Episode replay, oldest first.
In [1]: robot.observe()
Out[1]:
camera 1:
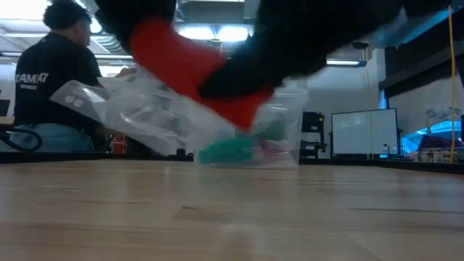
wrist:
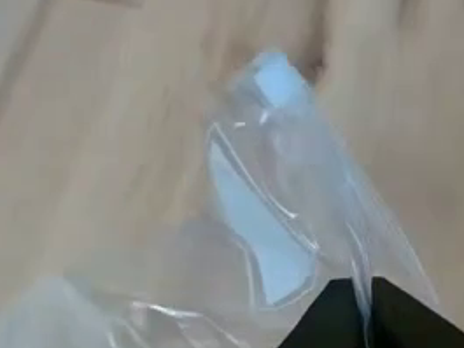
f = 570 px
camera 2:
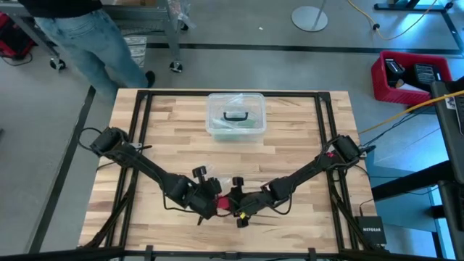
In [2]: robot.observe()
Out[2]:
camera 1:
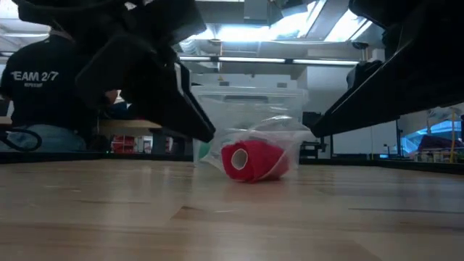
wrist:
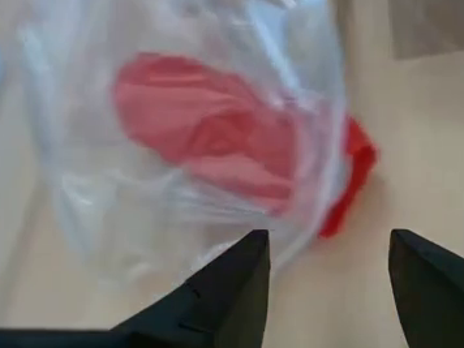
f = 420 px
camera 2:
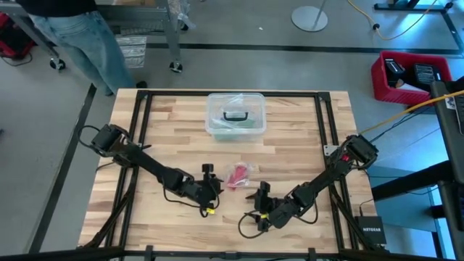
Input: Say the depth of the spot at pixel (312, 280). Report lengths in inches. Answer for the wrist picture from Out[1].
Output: 8.0
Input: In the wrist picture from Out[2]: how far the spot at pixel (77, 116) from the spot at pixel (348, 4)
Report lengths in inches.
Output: 6.2
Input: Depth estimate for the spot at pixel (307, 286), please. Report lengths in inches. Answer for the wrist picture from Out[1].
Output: 8.0
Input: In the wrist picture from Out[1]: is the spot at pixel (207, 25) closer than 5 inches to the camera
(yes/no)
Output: No.
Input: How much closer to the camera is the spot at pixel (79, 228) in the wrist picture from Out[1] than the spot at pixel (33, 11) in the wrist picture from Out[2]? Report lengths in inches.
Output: 3.0
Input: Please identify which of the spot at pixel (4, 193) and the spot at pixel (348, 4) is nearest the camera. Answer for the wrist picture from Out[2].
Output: spot at pixel (348, 4)
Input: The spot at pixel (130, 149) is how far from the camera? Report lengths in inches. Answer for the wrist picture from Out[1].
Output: 9.4
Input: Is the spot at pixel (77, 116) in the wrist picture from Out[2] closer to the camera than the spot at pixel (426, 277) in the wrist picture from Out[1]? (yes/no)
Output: No.
